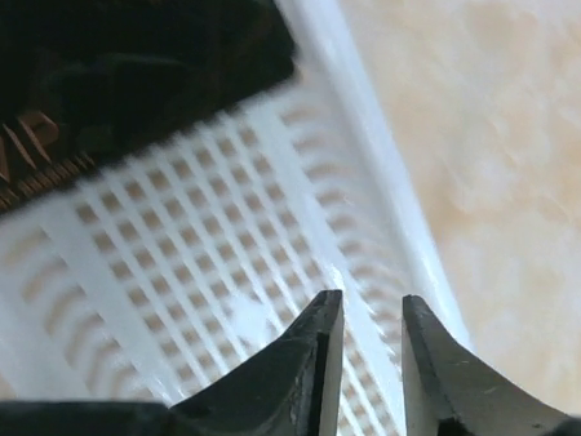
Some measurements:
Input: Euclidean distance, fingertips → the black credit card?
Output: 99 millimeters
